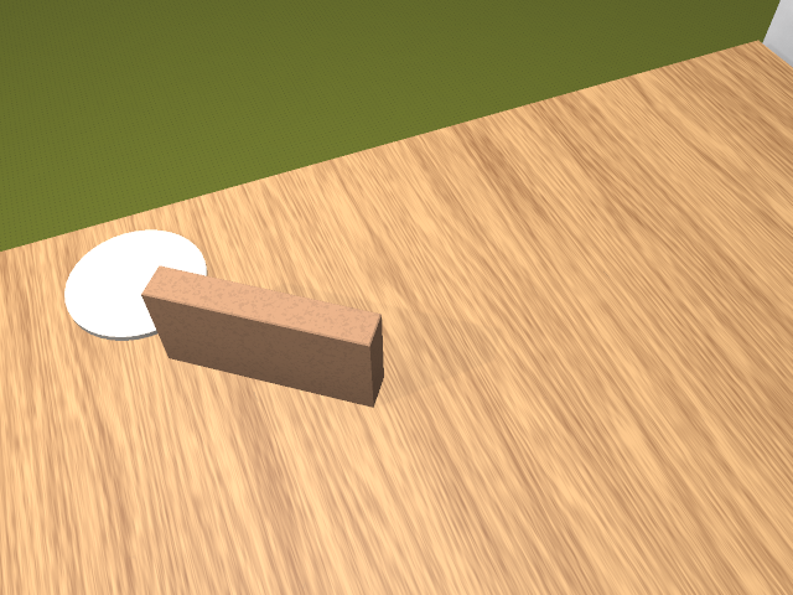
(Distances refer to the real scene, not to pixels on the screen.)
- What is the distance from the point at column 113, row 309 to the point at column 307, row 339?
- ~15.4 centimetres
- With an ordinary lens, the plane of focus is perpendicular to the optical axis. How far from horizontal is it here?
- ~39°
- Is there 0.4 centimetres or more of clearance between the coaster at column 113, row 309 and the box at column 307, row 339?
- yes
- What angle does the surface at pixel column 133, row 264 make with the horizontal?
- ~0°
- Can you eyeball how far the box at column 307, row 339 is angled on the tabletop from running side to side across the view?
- ~16°
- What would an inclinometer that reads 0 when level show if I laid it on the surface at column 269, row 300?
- ~0°
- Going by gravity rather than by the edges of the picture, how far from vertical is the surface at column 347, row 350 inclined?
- ~0°
